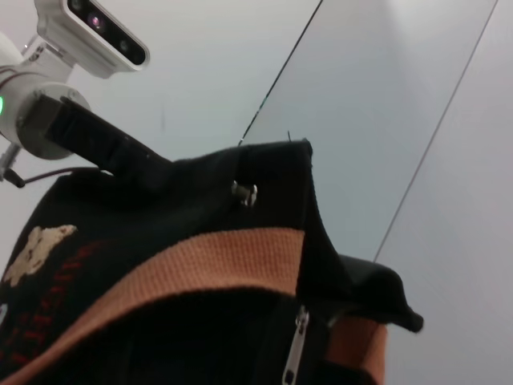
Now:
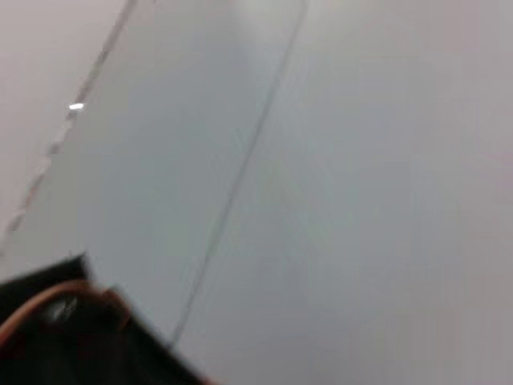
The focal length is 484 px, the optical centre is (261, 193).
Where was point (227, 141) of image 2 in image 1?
[381, 176]
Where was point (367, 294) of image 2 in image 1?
out of view
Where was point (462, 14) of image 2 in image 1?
out of view
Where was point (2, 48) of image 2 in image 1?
[188, 82]
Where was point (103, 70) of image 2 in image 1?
[268, 103]
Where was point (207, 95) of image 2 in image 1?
[364, 129]
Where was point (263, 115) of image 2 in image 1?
[422, 153]
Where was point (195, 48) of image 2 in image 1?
[356, 84]
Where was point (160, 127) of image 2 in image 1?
[316, 159]
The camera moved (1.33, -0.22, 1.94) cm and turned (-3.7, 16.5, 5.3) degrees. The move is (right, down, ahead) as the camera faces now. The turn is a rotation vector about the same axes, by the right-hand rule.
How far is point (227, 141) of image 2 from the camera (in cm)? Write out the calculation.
Match in image 1: (381, 176)
Lens distortion: small
With the camera's turn undone = (381, 176) rotated by (3.7, -16.5, -5.3) degrees = (236, 141)
Shift in x = 236 - 227 = 9 px, too small to triangulate
Depth by eye ≈ 75.2 cm
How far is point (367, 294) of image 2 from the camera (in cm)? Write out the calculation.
Match in image 1: out of view, so can't triangulate
Depth by eye ≈ 52.0 cm
